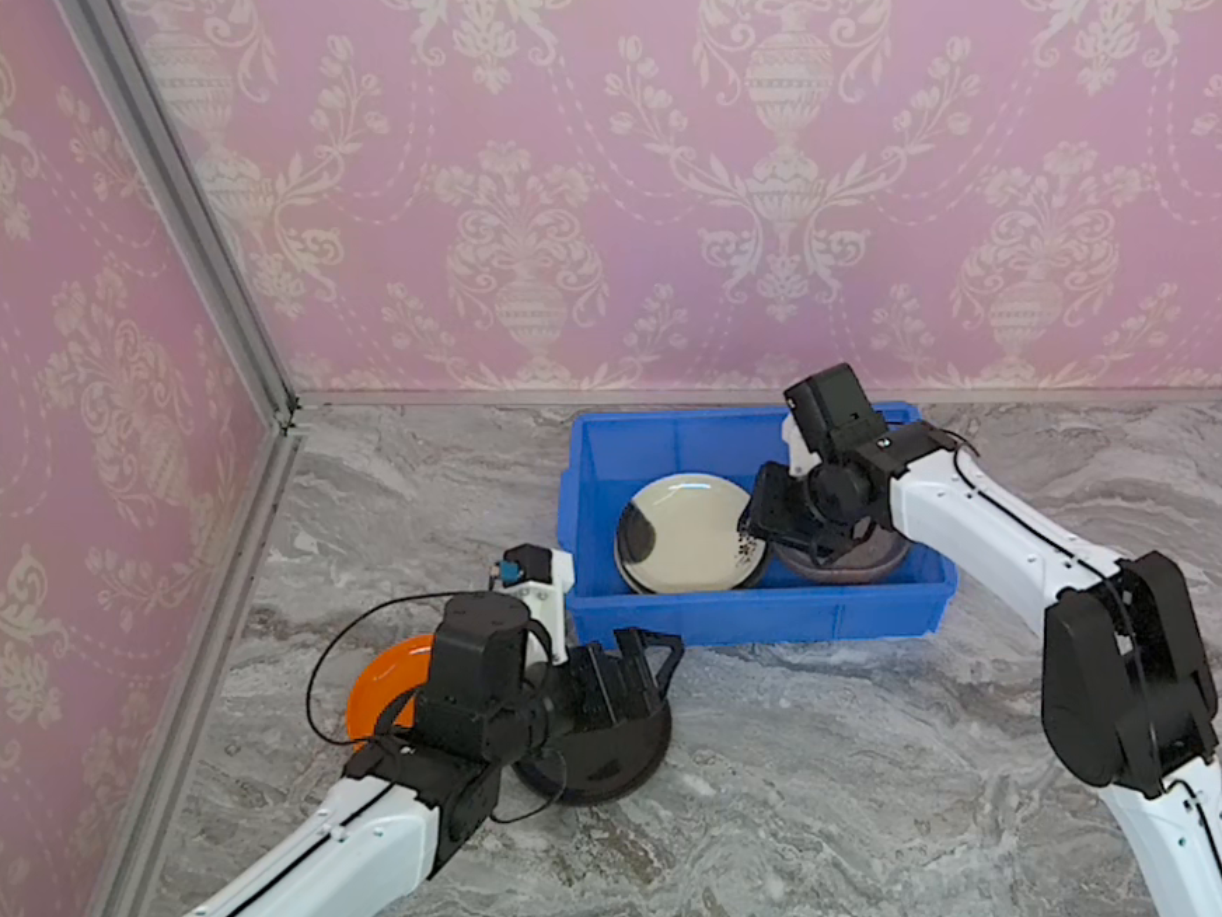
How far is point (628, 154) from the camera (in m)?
1.02
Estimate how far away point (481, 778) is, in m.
0.65
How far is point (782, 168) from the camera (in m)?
1.04
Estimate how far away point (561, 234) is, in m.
1.10
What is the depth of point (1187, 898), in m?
0.65
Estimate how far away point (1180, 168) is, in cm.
103.5
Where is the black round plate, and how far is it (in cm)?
(578, 770), 91.9 cm
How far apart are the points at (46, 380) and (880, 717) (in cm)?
78.1
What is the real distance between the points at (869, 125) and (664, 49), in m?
0.21
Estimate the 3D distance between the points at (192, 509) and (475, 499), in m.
0.29
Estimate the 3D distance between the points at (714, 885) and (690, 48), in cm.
73.9
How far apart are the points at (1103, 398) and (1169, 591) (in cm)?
67.4
